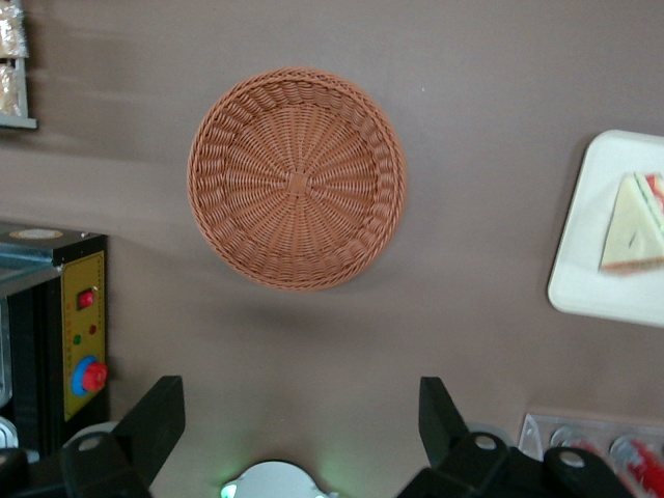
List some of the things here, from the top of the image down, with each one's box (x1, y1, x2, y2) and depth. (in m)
- gray metal rack: [0, 0, 37, 130], 0.545 m
- round wicker basket: [188, 67, 406, 290], 0.571 m
- white rectangular plate: [548, 131, 664, 327], 0.606 m
- sandwich: [600, 172, 664, 274], 0.577 m
- black and yellow machine: [0, 222, 109, 458], 0.519 m
- clear plastic container: [519, 413, 664, 498], 0.660 m

